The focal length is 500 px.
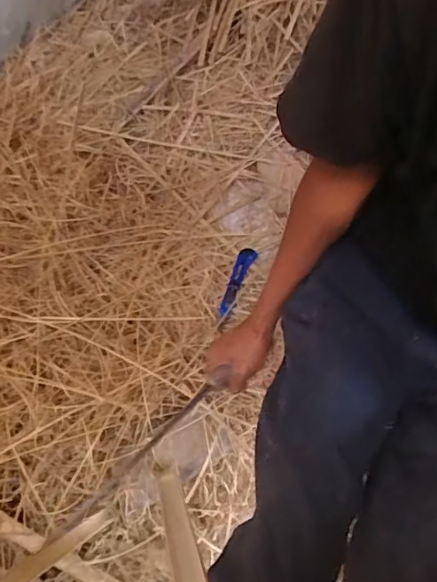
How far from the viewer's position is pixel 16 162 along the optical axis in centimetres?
99.6

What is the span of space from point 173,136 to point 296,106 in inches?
25.96

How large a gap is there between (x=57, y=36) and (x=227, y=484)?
1019 mm

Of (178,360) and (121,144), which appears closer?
(178,360)

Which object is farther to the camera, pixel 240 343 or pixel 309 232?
pixel 240 343

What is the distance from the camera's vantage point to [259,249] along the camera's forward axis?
96.5 centimetres

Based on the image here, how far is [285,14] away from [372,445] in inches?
37.03

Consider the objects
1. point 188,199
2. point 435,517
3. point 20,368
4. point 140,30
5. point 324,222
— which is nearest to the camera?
point 435,517

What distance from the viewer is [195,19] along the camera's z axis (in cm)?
109.4

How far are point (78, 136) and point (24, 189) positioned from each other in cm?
14.9

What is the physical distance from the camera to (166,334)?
2.937ft

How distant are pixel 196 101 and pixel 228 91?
7.2cm

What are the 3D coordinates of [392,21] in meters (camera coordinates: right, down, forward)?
(0.098, -0.151, 0.274)

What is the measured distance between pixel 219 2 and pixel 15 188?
1.965 feet

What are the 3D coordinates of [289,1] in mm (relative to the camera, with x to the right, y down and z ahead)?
(156, -639, 1082)

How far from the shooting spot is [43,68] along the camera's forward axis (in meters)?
1.105

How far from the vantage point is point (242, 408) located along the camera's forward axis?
85.6cm

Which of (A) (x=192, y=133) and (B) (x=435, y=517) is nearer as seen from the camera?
(B) (x=435, y=517)

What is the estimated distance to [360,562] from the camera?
1.424ft

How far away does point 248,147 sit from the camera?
1016mm

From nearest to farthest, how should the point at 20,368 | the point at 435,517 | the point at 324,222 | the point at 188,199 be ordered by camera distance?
the point at 435,517 → the point at 324,222 → the point at 20,368 → the point at 188,199

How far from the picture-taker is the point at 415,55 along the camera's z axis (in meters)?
0.277

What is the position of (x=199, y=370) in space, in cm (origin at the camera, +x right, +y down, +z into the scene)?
(-3.2, 13.9, 87.6)
